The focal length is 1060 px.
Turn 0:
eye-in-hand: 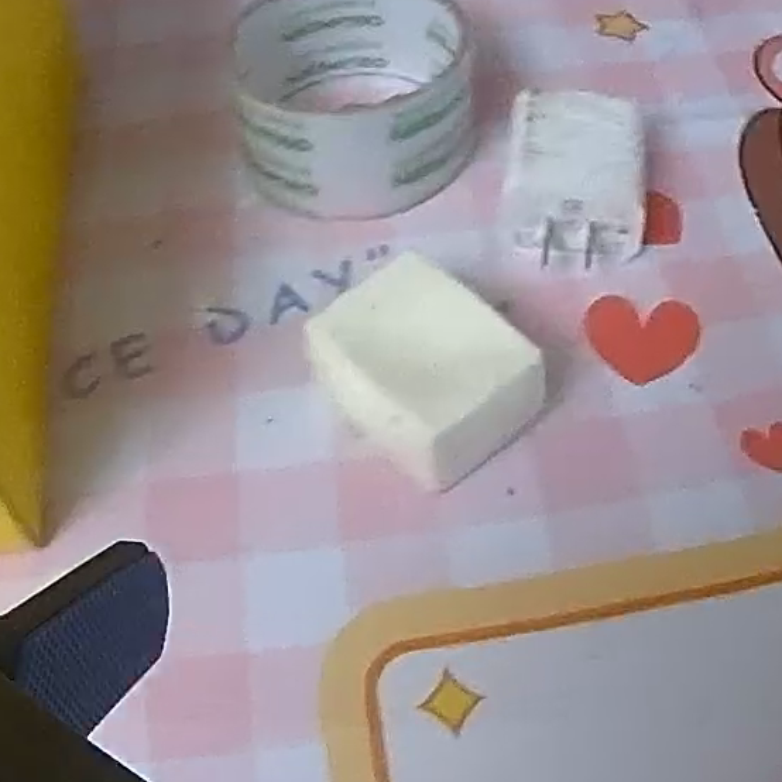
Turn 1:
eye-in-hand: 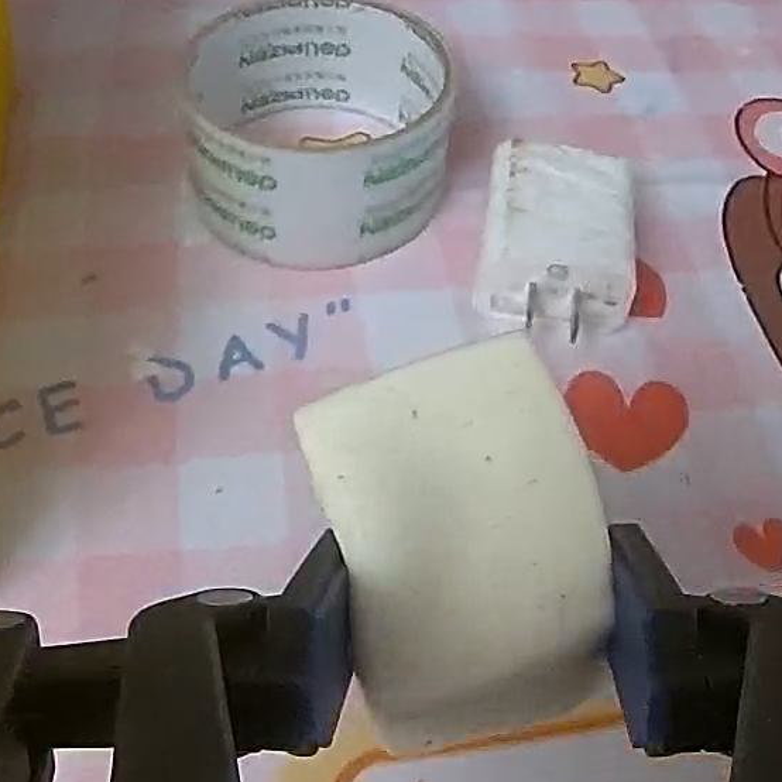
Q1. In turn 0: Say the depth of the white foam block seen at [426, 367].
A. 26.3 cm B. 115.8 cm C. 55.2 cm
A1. A.

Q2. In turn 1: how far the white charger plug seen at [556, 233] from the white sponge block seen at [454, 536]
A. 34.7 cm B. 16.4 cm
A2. B.

